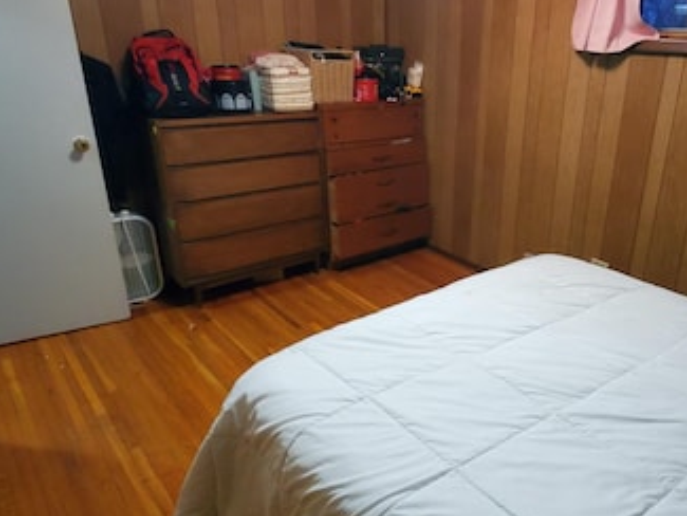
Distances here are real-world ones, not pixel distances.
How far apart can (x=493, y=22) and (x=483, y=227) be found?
3.98ft

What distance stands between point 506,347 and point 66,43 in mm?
2250

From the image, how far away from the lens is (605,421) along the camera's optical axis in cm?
106

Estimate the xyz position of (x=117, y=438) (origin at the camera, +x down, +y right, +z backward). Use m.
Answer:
(0.64, -0.75, -2.15)

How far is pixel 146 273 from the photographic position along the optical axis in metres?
3.21

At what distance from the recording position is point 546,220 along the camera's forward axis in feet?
9.33

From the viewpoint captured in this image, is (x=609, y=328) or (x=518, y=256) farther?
(x=518, y=256)

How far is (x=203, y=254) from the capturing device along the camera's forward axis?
3.06m

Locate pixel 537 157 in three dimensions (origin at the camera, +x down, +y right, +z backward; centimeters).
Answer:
(-56, 111, -280)

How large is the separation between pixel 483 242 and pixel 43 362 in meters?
2.31

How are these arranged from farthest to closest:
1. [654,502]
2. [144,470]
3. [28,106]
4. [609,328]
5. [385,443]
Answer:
[28,106] > [144,470] > [609,328] > [385,443] > [654,502]

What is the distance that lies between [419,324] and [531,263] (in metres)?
0.64

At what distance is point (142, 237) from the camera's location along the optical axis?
3.16 m

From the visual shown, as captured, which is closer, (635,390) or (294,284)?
(635,390)

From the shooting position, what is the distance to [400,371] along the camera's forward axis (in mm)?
1304

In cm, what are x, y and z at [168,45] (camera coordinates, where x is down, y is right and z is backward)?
(-106, -81, -295)

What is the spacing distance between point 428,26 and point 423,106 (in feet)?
1.63

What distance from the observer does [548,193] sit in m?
2.79

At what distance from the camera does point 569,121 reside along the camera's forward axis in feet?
8.44

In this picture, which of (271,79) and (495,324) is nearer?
(495,324)

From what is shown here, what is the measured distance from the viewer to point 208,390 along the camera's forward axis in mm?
2383

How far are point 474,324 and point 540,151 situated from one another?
66.3 inches

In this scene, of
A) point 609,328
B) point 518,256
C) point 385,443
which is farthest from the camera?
point 518,256
